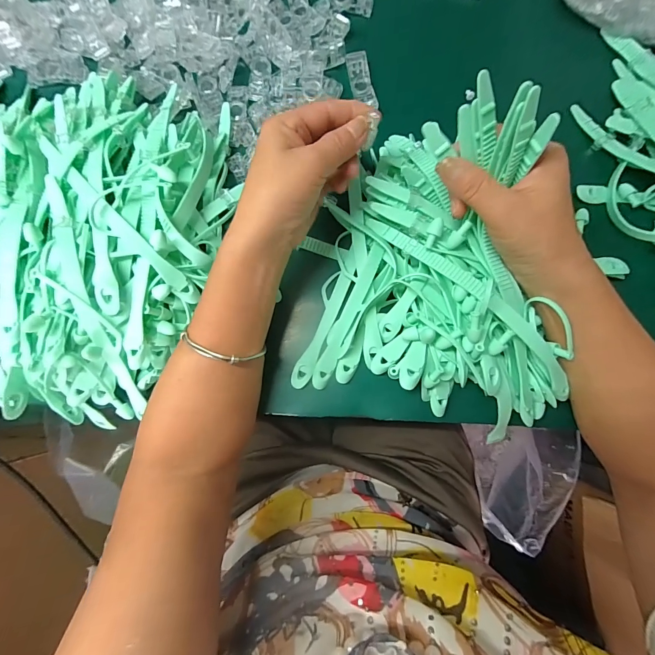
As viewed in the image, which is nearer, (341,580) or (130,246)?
(341,580)

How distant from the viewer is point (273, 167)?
0.219 m

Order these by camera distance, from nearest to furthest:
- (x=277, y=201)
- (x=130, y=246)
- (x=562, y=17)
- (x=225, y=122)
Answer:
(x=277, y=201)
(x=130, y=246)
(x=225, y=122)
(x=562, y=17)

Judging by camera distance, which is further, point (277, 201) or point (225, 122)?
point (225, 122)

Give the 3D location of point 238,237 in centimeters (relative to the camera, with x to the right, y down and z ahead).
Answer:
(-6.0, -6.1, 22.5)

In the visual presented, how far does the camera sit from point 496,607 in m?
0.212

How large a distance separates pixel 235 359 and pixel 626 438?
288 millimetres

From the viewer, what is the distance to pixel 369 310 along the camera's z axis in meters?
0.290

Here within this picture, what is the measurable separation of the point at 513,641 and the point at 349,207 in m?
0.324

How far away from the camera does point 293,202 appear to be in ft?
0.738

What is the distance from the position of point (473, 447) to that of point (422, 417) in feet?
2.444

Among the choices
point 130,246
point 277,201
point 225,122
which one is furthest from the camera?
point 225,122

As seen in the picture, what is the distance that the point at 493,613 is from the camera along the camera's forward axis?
0.691ft

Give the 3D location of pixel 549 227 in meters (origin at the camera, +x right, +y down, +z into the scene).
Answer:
(0.141, -0.063, 0.212)

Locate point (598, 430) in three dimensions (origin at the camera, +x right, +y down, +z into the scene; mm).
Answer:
(209, 80, 258)

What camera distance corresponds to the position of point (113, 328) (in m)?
0.264

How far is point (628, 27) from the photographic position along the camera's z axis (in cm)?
30.8

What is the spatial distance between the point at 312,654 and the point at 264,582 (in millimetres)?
75

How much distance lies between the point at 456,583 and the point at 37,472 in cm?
68.2

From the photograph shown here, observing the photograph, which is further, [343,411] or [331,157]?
[343,411]

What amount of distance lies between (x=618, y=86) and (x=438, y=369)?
30.9 cm

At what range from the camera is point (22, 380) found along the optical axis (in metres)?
0.279

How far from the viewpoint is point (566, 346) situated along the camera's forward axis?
0.245m
